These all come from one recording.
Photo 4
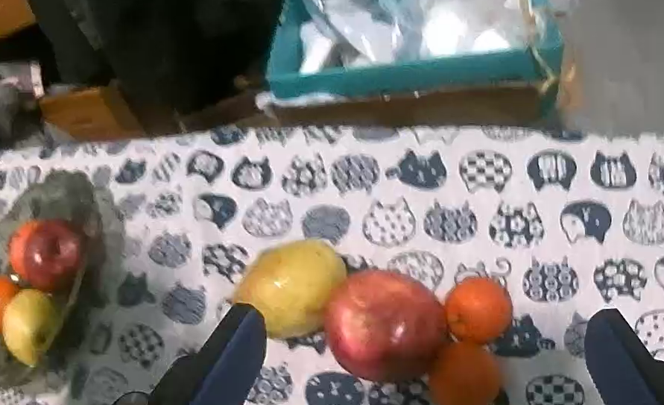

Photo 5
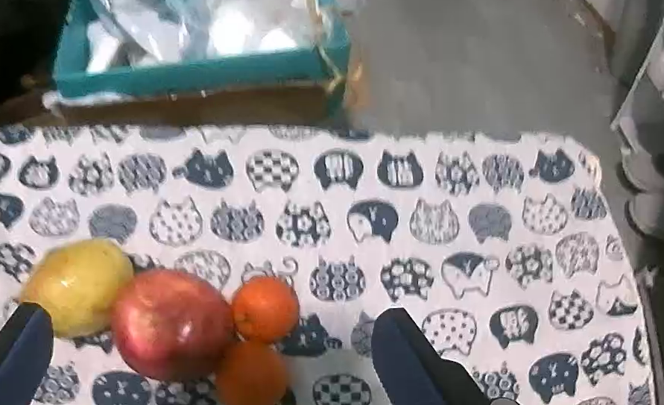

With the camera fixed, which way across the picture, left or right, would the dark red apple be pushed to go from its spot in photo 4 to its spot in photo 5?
Left
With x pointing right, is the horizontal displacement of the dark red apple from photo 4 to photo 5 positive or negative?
Negative
